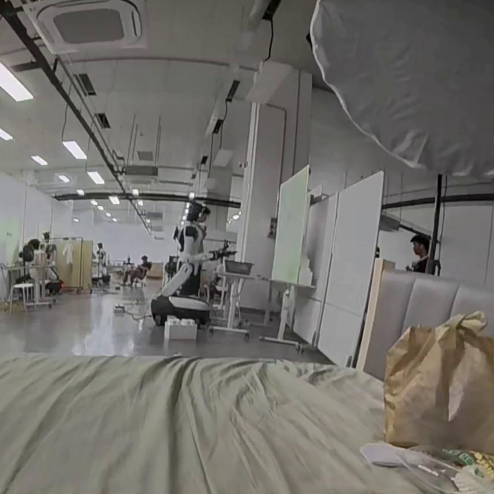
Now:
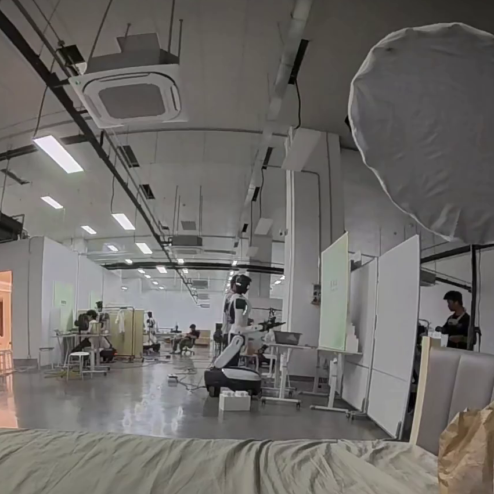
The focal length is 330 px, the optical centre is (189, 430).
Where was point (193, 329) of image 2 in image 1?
[145, 261]
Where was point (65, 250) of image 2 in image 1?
[13, 181]
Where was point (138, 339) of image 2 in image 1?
[86, 270]
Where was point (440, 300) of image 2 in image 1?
[403, 245]
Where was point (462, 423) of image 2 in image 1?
[414, 340]
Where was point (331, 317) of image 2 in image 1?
[286, 249]
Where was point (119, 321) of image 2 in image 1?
[66, 252]
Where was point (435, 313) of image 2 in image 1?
[397, 256]
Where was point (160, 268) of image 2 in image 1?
[113, 199]
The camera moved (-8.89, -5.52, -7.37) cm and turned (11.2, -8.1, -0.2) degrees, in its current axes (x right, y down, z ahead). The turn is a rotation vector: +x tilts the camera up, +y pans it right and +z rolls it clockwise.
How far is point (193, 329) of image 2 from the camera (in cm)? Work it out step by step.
In image 1: (145, 261)
Lens distortion: too large to triangulate
Estimated depth ≈ 675.5 cm
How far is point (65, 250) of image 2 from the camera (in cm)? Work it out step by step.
In image 1: (13, 181)
Lens distortion: too large to triangulate
Estimated depth ≈ 670.5 cm
